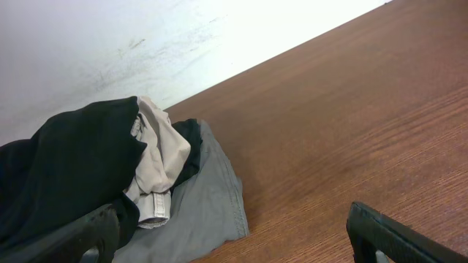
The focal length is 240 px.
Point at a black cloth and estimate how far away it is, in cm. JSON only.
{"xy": [67, 168], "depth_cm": 21.5}
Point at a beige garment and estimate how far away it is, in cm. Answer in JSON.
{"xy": [164, 155], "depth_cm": 25.6}
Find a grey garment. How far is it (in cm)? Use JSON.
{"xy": [207, 222], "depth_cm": 24.6}
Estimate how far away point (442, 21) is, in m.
0.47
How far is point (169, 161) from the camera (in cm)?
25.7
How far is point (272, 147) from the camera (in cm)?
36.1
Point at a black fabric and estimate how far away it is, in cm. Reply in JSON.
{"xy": [187, 128], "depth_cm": 37.5}
